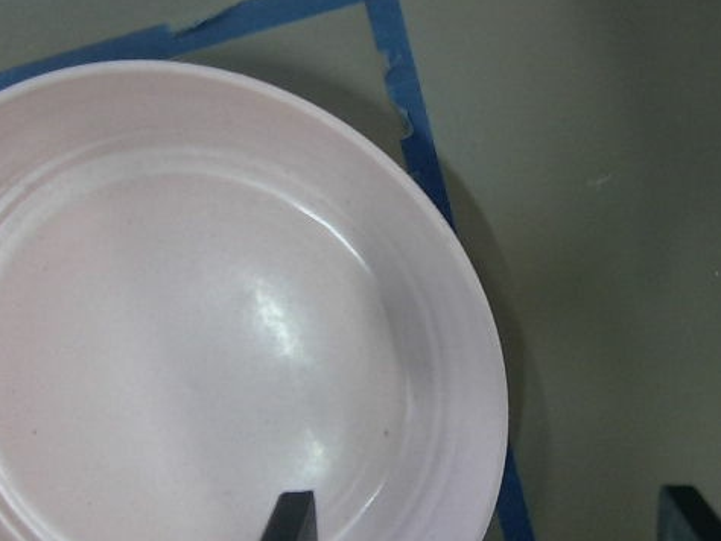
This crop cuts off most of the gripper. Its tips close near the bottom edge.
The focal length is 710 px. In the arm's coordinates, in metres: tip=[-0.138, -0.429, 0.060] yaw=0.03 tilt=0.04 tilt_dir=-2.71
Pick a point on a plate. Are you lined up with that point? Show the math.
Plate: at (210, 307)
Where the gripper would land: (479, 432)
Offset right in the picture ≈ -0.085 m
Offset up in the picture ≈ 0.036 m
Picture right, in the arm's axes = (cos(yaw), sin(yaw)) = (cos(0.03), sin(0.03)) = (1.000, 0.030)
Picture up, in the arm's axes = (-sin(yaw), cos(yaw)) = (-0.030, 1.000)
Move = offset right × picture right + offset up × picture up = -0.085 × (1.000, 0.030) + 0.036 × (-0.030, 1.000) = (-0.086, 0.033) m
Target = tip + move = (-0.138, -0.429) + (-0.086, 0.033) = (-0.224, -0.396) m
Distance to move = √((-0.086)² + 0.033²) = 0.092 m
Lined up (within 0.02 m)? 0.092 ≥ 0.02, so no
